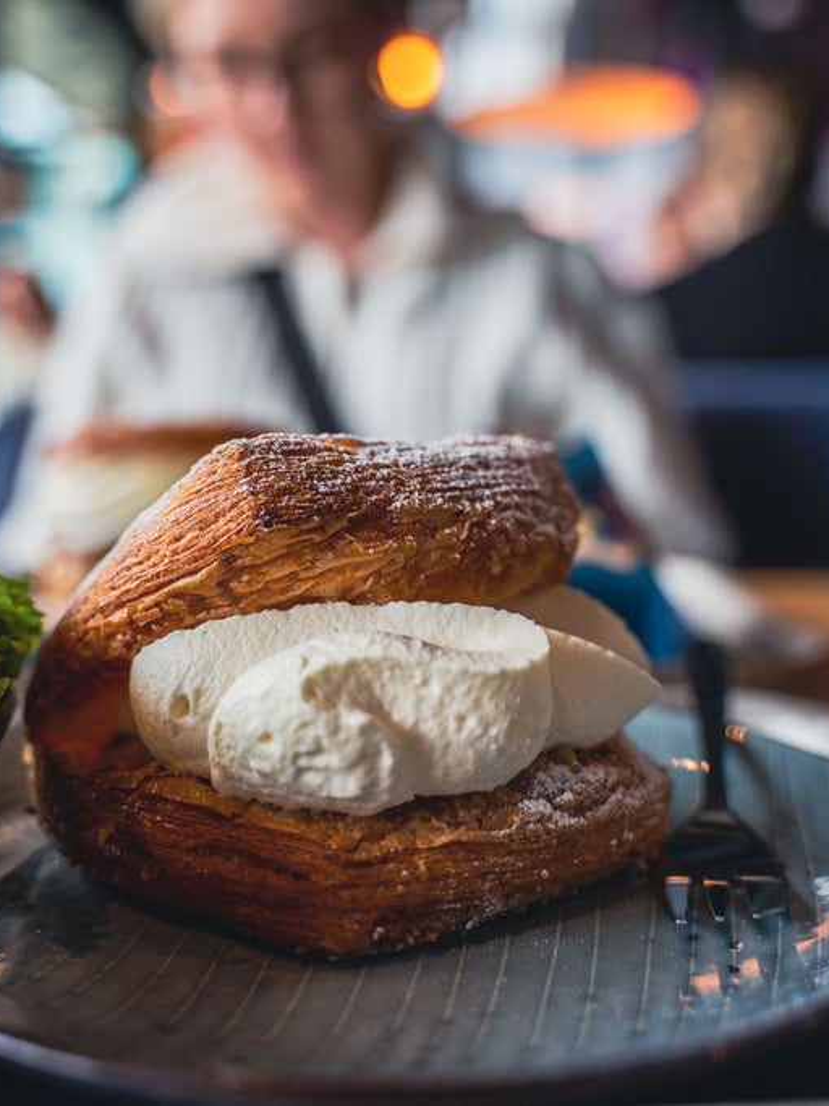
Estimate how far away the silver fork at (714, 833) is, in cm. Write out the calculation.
Endpoints: (688, 639), (765, 924)
Real span ≈ 5.7 cm
Span in the image = √((765 - 688)² + (924 - 639)²) = 295 px
Focal length ≈ 1460 px
Distance = focal length · real span / span in the image = 1460 · 5.7 / 295 = 28.2 cm
